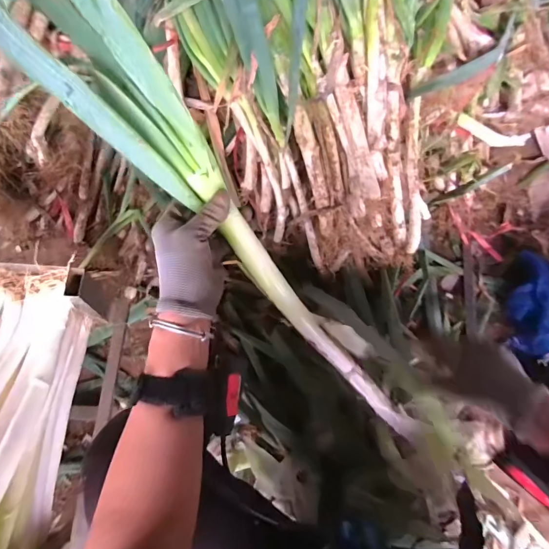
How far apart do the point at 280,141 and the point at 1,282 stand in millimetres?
501

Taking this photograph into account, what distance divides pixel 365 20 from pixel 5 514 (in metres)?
0.84

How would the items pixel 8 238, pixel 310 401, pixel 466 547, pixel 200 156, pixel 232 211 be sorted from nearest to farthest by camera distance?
pixel 200 156 → pixel 232 211 → pixel 466 547 → pixel 310 401 → pixel 8 238

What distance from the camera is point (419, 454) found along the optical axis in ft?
1.75

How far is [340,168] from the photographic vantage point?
2.082ft

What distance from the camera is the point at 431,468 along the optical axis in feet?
1.75

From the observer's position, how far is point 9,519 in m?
0.40

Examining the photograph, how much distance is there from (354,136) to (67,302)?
1.699ft

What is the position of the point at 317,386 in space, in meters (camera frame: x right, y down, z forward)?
(0.068, 0.181, 0.605)

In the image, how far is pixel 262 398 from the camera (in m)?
0.65

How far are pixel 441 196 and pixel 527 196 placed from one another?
0.953 ft

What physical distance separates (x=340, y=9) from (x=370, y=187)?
0.30 meters

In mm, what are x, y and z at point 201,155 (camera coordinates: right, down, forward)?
(-70, -114, 319)

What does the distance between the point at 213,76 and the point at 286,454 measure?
2.293 feet

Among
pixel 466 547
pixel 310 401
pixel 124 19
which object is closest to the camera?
pixel 124 19

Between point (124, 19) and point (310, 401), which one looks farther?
point (310, 401)

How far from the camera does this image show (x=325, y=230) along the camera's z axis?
65.2 cm

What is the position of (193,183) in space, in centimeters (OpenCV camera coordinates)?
(-8.1, -9.1, 33.5)

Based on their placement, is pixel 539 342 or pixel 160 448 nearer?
pixel 160 448

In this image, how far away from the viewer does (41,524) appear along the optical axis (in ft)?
1.56

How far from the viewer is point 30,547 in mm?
455

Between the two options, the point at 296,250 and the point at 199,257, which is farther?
the point at 296,250

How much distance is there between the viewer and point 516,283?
830 mm
